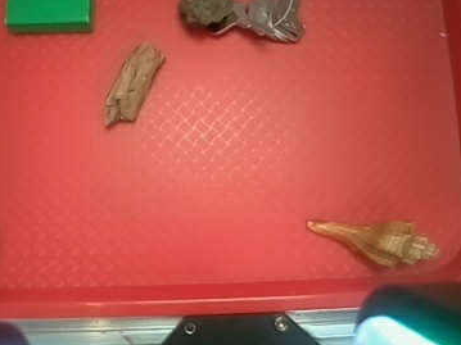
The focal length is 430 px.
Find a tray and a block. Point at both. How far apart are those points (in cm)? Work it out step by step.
Tray: at (199, 269), depth ~ 30.4 cm
Block: at (49, 10), depth ~ 30.8 cm
Offset across the image ~ 22.1 cm
Depth offset = 30.8 - 30.4 = 0.4 cm
Total distance = sqrt(offset across the image**2 + depth offset**2) = sqrt(22.1**2 + 0.4**2) = 22.1 cm
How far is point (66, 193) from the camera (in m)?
0.307
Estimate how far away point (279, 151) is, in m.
0.315
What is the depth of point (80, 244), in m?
0.304
